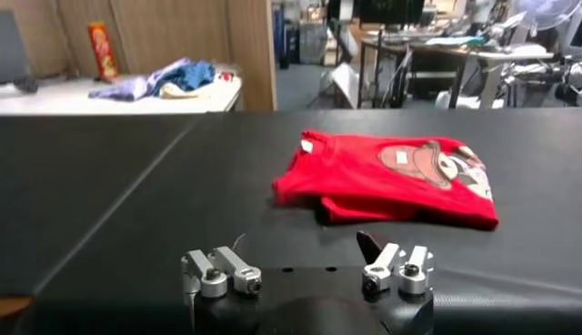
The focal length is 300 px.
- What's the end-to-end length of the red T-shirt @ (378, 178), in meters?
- 0.266 meters.
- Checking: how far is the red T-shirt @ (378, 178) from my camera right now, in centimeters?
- 39.6 centimeters.
